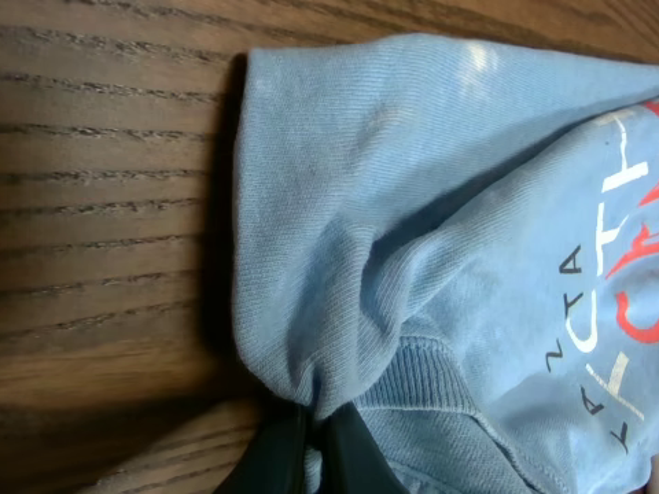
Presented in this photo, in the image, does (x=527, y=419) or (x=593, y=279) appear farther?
(x=593, y=279)

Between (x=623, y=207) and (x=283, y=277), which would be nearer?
(x=283, y=277)

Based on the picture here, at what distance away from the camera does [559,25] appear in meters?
0.17

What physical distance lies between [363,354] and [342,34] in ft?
0.25

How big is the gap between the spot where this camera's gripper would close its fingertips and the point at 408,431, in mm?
33

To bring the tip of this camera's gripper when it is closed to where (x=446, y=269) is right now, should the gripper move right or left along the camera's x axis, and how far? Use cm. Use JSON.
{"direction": "right", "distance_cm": 3.5}

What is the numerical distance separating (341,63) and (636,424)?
0.655 ft

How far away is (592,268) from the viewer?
17.8 cm

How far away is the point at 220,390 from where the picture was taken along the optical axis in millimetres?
99

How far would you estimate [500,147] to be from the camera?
5.51 inches

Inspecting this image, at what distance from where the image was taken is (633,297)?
208mm

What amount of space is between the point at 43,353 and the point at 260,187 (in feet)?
0.17

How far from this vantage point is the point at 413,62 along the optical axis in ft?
0.36

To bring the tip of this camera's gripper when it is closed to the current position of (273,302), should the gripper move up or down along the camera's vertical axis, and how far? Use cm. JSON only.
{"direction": "up", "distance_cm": 2.2}

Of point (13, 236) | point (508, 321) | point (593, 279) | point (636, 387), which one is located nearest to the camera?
point (13, 236)

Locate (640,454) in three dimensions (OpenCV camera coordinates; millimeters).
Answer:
(141, 94, 204)

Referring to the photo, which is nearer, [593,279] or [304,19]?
[304,19]

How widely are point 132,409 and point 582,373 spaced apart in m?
0.18

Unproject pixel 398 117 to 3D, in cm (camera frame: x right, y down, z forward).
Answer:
(1.7, -3.2, 11.1)

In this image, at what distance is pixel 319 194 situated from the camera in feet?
0.33

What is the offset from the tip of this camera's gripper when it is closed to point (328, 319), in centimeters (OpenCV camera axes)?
(0.4, -1.8, 0.3)

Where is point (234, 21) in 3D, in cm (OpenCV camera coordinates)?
(-2.0, -4.6, 9.1)

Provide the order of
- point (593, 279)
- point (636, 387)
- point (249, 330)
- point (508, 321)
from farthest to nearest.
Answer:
point (636, 387) → point (593, 279) → point (508, 321) → point (249, 330)

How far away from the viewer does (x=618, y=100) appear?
0.580 ft

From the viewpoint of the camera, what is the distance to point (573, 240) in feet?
0.54

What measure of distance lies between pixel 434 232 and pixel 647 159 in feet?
0.40
